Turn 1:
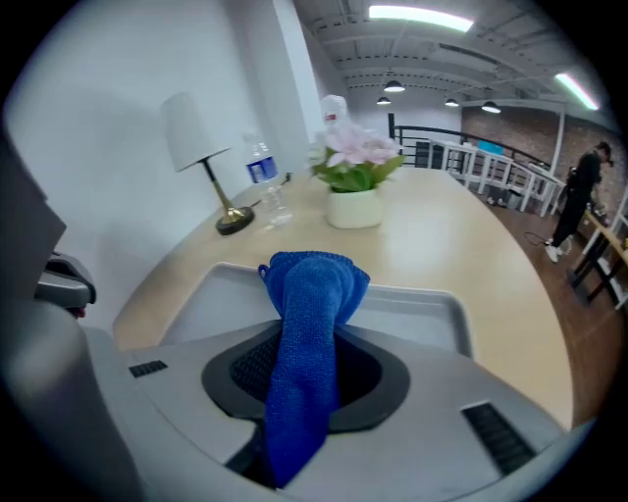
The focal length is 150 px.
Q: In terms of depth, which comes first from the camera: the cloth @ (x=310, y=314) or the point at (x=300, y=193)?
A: The cloth @ (x=310, y=314)
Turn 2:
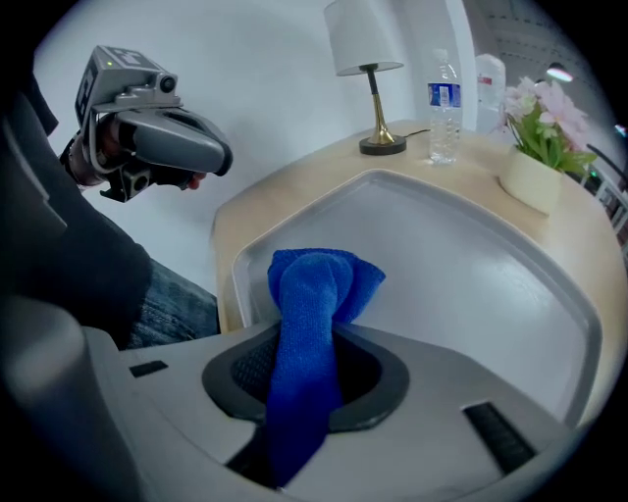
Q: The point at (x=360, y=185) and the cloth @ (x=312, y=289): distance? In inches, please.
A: 7.5 in
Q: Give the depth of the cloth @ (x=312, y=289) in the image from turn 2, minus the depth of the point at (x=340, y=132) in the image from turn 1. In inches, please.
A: -3.6 in
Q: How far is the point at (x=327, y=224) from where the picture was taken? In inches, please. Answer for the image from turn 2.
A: 7.5 in
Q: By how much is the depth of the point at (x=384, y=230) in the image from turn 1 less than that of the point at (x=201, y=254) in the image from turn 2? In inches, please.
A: 8.7 in
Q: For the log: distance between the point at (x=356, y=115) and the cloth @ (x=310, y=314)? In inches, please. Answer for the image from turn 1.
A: 227.3 in
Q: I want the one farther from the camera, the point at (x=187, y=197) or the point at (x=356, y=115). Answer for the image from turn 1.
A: The point at (x=356, y=115)
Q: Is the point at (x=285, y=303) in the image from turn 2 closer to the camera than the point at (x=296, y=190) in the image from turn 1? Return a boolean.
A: True
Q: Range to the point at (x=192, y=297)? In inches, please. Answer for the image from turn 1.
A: 8.2 in
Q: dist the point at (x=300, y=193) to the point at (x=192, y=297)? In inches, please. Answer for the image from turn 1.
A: 17.6 in
